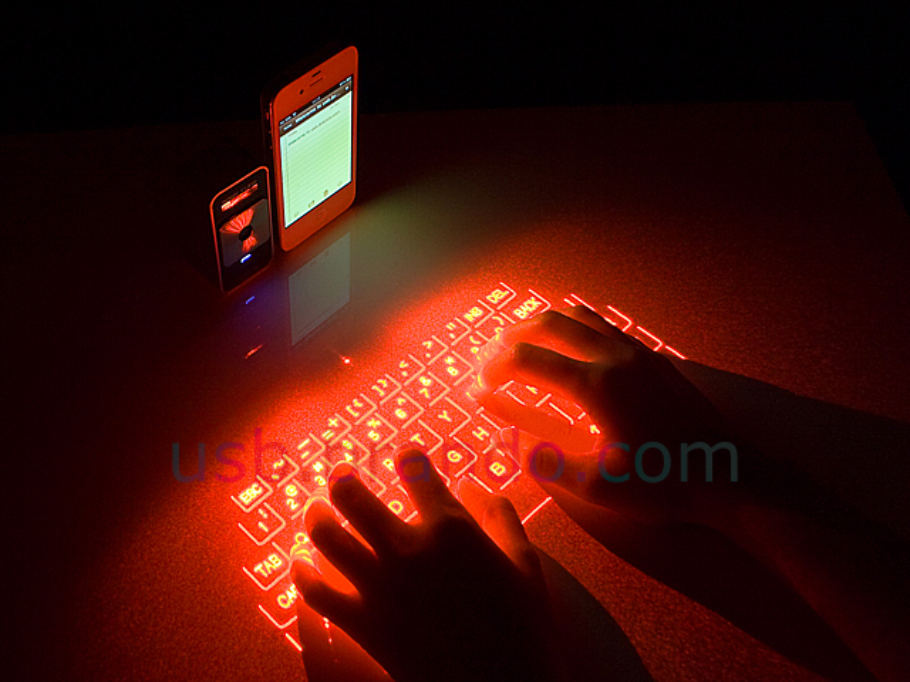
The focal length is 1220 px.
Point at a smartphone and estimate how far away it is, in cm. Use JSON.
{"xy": [312, 144], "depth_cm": 68.5}
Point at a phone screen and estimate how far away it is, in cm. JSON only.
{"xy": [317, 149], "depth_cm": 69.2}
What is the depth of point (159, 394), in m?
0.65
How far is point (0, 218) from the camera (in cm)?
72.0
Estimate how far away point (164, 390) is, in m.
0.65
